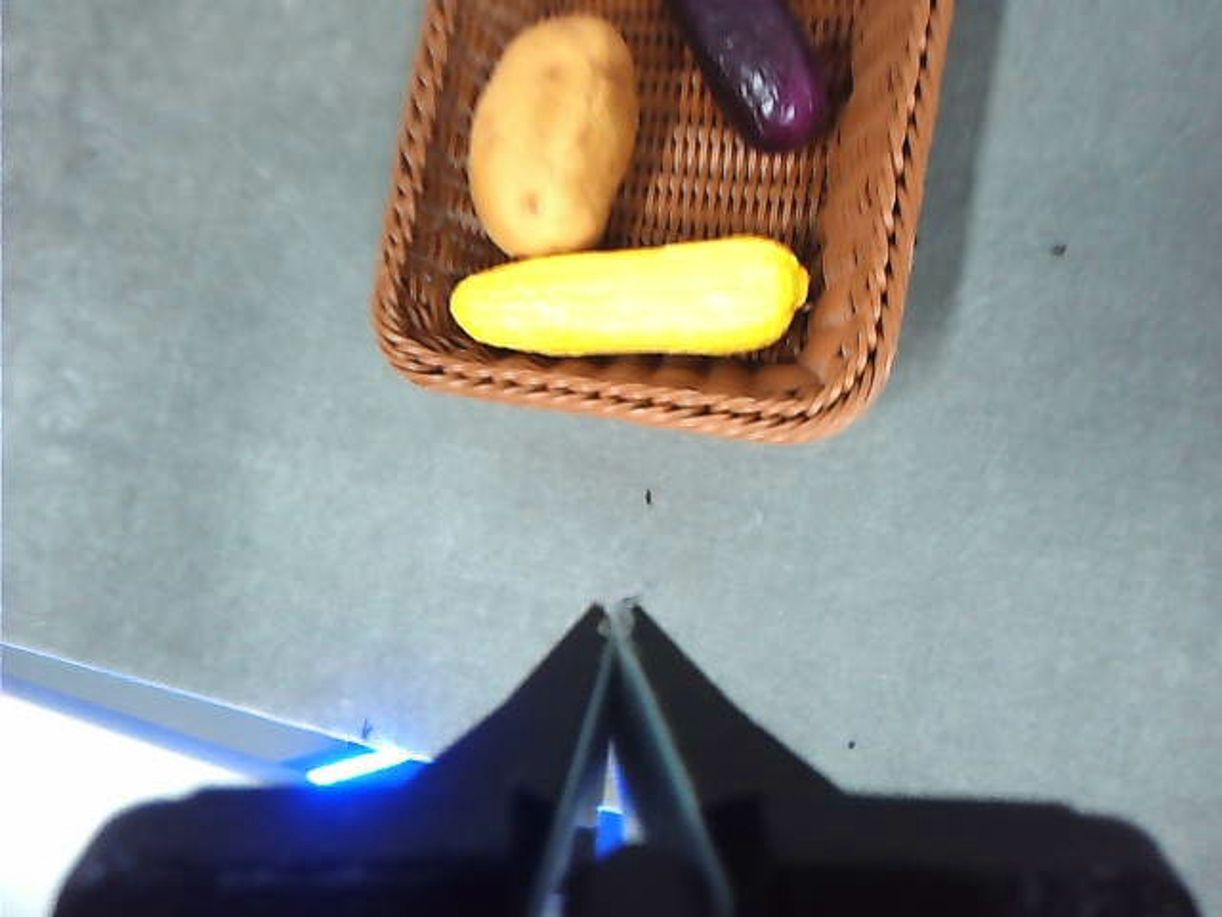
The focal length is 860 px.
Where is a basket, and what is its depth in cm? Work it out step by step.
Location: (631, 400)
Endpoints: (398, 149), (915, 230)
Apparent size = √((915 − 398)² + (230 − 149)²) = 523 px
Physical size ≈ 19.3 cm
Depth = focal length × physical size ÷ apparent size = 860 × 19.3 ÷ 523 = 31.7 cm
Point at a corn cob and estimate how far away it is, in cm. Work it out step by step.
Location: (631, 297)
Endpoints: (456, 324), (808, 287)
Apparent size = √((808 − 456)² + (324 − 287)²) = 354 px
Physical size ≈ 13.2 cm
Depth = focal length × physical size ÷ apparent size = 860 × 13.2 ÷ 354 = 32.1 cm
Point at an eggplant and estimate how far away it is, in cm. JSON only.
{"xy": [757, 69], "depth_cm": 31.7}
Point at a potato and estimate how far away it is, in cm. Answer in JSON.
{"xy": [552, 132], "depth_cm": 31.1}
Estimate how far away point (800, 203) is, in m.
0.35
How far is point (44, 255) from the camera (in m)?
0.44
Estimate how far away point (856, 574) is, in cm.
34.1
